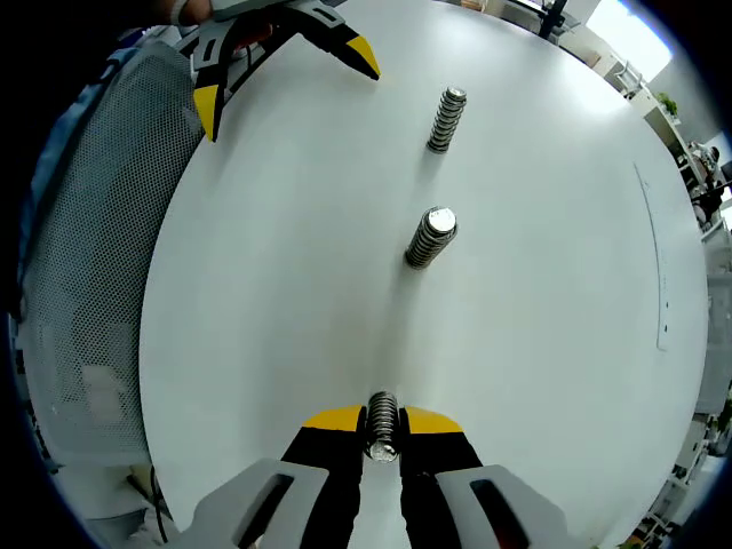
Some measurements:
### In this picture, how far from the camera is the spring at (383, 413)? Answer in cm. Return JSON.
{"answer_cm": 10}

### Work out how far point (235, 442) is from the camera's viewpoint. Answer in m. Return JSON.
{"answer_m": 0.13}

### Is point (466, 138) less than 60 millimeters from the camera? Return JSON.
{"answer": false}

